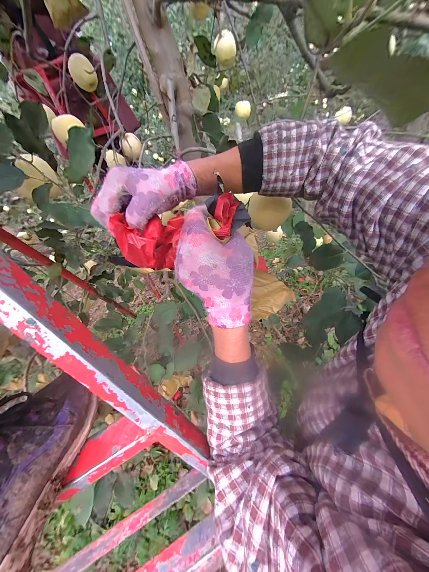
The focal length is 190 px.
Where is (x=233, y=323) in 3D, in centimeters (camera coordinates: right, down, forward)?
(2.2, 4.3, 22.1)

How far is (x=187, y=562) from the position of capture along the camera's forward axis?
30.4 cm

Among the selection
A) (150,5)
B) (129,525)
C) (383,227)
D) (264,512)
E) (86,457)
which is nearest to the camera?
(264,512)

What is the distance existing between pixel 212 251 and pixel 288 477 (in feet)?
0.738

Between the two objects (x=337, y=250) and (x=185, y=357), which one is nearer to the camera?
(x=337, y=250)

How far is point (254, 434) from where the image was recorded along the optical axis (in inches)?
9.59

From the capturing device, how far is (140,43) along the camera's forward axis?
59.9cm

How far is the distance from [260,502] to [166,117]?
3.305ft

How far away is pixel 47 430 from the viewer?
0.203 m

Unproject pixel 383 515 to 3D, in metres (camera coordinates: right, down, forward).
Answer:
(0.104, 0.142, 0.118)

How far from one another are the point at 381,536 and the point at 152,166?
0.887m

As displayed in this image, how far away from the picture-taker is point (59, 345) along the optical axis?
16.8 cm

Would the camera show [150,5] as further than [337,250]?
Yes

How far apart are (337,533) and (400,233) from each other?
273 mm

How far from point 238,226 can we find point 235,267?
44 millimetres

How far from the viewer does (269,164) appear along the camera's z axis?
0.892 feet

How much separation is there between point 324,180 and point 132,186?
0.267 meters

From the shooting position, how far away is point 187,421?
265mm

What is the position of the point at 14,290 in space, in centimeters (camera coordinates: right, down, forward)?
(-16.3, 0.3, 15.6)

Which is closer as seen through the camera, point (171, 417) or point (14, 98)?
point (171, 417)

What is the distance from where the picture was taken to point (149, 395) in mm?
229

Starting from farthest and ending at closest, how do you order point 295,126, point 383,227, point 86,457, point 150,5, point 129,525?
point 150,5, point 129,525, point 295,126, point 383,227, point 86,457

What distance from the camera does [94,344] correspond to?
0.654ft
